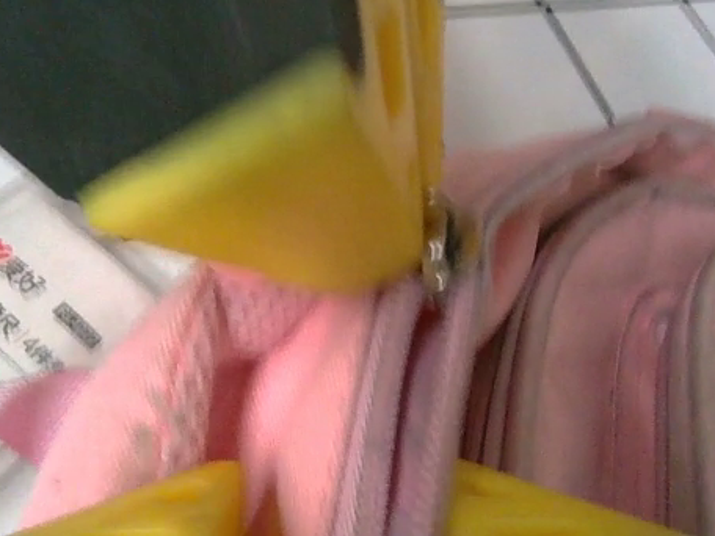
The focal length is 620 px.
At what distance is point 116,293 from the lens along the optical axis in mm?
200

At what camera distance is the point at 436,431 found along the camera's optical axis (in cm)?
8.1

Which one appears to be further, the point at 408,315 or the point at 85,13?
the point at 408,315

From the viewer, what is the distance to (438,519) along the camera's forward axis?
73 millimetres

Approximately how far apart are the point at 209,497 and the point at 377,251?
0.04 meters

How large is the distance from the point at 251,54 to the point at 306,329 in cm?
5.8

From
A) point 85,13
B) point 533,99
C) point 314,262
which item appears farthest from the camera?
point 533,99

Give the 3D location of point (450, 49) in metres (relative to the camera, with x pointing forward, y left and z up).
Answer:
(0.305, -0.045, 0.107)

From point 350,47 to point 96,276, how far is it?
0.571ft

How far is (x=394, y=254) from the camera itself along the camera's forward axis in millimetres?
82

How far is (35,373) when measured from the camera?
0.18 metres

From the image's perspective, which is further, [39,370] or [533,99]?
[533,99]

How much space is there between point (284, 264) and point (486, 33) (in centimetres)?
27.7

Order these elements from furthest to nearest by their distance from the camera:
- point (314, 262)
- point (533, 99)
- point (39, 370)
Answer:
point (533, 99) > point (39, 370) > point (314, 262)

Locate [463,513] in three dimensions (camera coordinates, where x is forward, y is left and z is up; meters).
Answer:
(0.073, -0.012, -0.029)

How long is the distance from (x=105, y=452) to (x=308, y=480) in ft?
0.12

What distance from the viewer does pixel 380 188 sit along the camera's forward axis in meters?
0.07

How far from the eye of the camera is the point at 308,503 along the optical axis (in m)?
0.08

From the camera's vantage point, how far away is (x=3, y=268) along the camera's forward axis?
19.3 cm

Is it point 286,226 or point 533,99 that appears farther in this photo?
point 533,99

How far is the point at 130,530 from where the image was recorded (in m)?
0.07

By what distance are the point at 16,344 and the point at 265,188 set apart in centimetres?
15.7

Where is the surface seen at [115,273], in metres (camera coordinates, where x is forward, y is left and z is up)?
(0.203, 0.082, -0.002)
